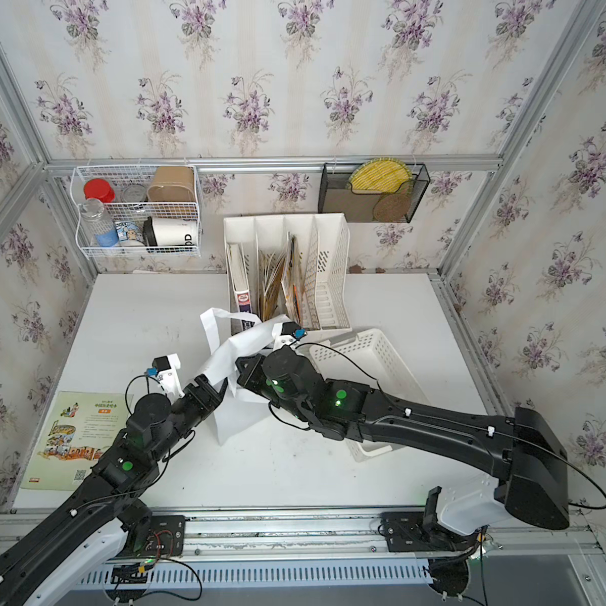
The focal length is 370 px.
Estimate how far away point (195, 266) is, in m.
1.26
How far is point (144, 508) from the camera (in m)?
0.69
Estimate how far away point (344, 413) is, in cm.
53.2
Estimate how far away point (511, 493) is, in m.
0.43
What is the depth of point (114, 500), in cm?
53.5
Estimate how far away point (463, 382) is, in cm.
97.9
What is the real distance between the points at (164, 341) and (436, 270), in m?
0.93
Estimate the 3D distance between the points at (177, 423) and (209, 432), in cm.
24.1
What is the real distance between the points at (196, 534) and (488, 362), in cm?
90.3
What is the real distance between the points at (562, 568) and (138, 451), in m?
0.85
